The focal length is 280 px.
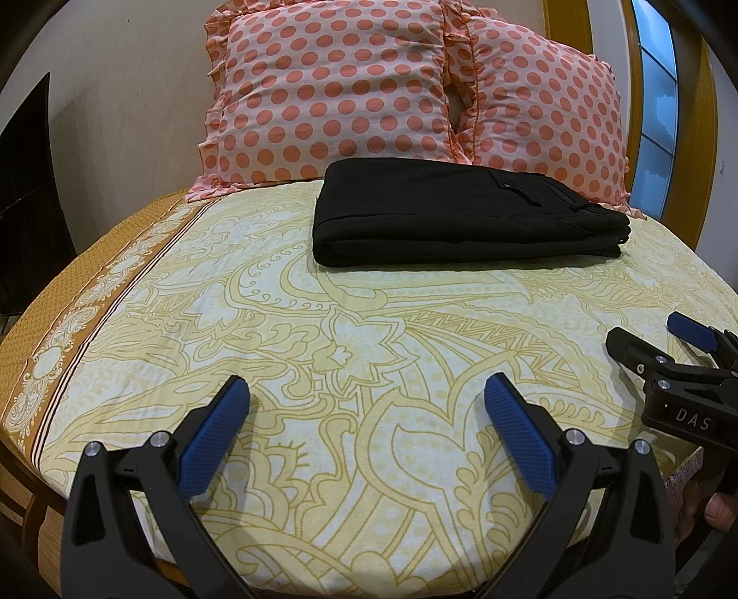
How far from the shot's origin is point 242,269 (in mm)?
199

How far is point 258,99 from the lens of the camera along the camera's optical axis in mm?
350

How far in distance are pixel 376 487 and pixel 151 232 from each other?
0.402m

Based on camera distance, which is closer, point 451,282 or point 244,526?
point 244,526

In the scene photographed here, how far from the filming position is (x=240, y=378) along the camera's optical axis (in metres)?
0.104

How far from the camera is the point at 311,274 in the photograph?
19.0 cm

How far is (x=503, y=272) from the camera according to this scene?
190 mm

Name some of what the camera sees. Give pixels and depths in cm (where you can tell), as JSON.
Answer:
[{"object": "black pants", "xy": [461, 214], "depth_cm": 19.1}, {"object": "window", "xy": [655, 92]}, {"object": "yellow patterned sheet", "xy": [369, 332], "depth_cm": 14.5}]

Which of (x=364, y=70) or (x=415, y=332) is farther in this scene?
(x=364, y=70)

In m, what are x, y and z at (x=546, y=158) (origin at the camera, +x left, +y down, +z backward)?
(-0.313, -0.252, -0.378)

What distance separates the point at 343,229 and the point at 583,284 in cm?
19.4

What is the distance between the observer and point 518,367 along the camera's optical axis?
120 mm

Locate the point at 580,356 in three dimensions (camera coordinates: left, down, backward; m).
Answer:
(-0.117, 0.030, -0.122)

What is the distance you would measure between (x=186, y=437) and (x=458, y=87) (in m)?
0.639

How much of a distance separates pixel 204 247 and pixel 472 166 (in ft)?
1.175

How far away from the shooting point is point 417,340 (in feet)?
0.459

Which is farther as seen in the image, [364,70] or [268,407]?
[364,70]

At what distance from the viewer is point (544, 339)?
0.135 m
